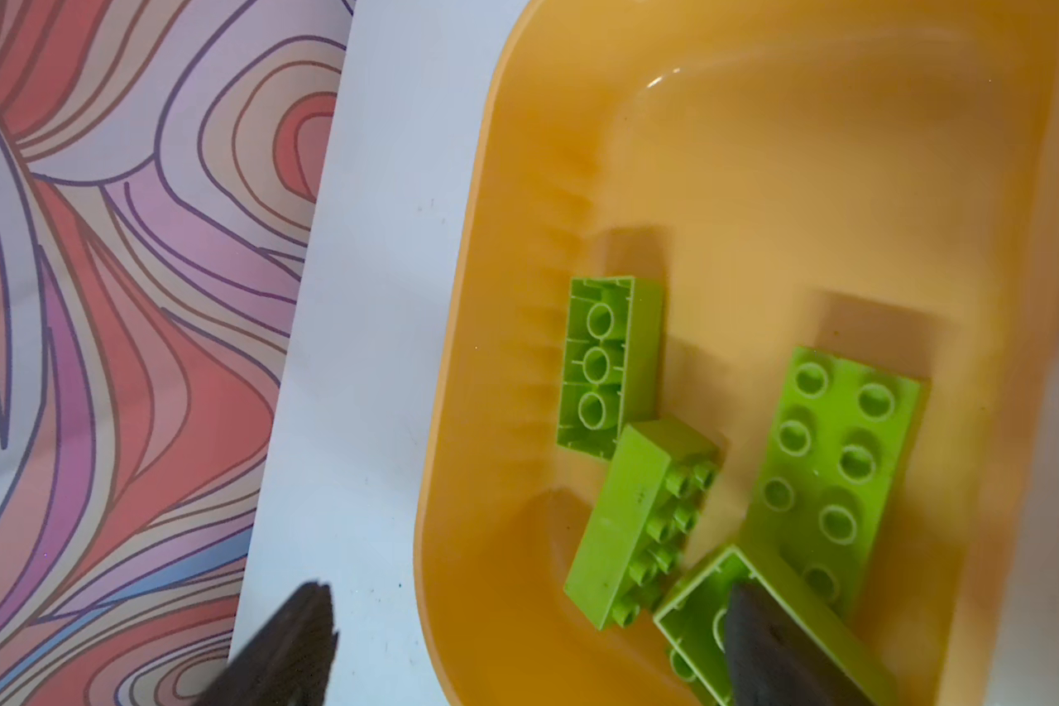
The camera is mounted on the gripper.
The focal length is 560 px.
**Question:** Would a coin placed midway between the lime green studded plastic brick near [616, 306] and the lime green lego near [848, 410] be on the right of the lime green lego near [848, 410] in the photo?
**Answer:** no

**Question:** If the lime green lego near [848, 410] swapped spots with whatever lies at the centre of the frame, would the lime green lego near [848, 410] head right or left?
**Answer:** left

